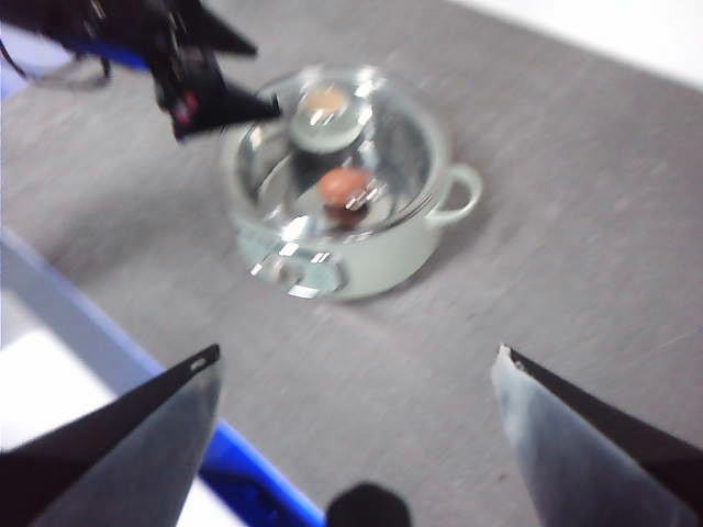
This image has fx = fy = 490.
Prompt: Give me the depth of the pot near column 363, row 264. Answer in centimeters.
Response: 47.6 centimetres

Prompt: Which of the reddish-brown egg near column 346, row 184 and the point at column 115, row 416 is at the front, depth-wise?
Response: the point at column 115, row 416

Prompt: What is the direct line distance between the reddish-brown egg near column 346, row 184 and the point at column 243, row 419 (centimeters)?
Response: 26.6 centimetres

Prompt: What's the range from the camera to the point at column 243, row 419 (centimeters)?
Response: 49.5 centimetres

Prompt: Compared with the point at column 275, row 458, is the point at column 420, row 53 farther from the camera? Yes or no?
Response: yes

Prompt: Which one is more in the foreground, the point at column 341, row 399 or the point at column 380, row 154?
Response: the point at column 341, row 399

